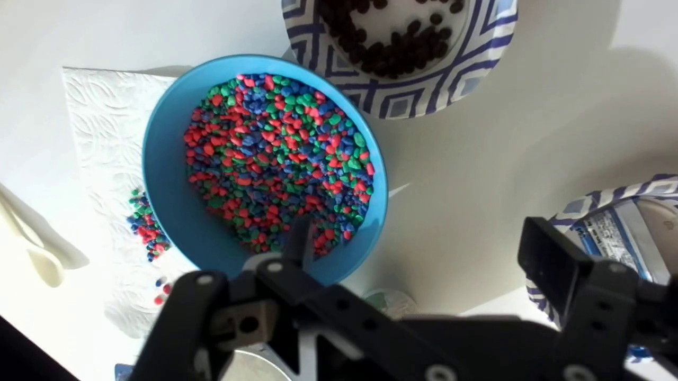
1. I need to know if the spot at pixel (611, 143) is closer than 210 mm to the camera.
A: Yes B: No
B
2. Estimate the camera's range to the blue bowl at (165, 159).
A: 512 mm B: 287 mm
B
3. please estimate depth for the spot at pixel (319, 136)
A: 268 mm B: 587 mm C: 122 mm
A
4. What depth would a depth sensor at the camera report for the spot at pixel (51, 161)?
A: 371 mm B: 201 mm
A
